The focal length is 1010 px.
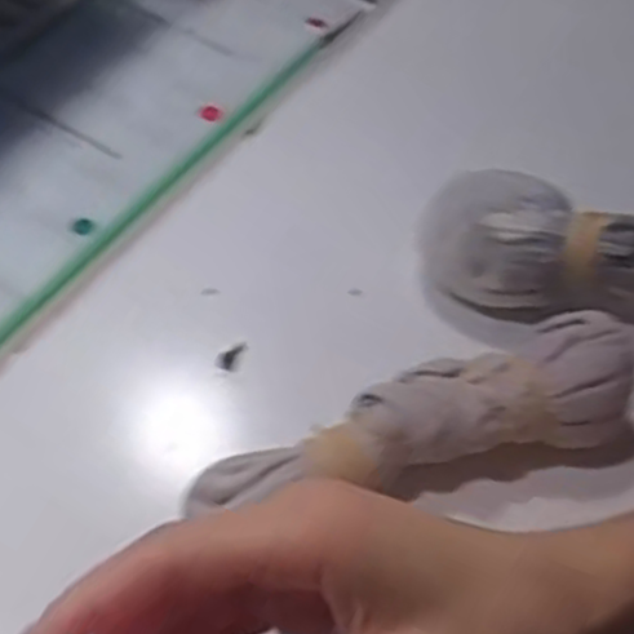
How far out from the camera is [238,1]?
545mm

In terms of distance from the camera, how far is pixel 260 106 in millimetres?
510

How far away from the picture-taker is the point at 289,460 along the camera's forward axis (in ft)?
1.197

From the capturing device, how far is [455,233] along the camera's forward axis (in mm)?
416

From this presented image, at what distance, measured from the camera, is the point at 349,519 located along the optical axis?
0.803ft

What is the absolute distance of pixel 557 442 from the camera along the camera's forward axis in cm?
39.0

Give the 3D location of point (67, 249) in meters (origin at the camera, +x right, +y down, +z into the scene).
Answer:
(-0.109, -0.029, 0.430)

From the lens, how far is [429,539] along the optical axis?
0.823 feet

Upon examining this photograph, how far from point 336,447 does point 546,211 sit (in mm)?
133

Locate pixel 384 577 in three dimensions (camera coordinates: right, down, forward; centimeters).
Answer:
(1.5, 6.1, 24.3)

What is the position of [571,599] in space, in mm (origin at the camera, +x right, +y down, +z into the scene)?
(61, 69, 260)

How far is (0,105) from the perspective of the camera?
480 millimetres

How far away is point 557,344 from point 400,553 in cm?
17.1

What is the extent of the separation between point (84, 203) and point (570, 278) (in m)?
0.209

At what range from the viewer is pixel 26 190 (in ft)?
1.441
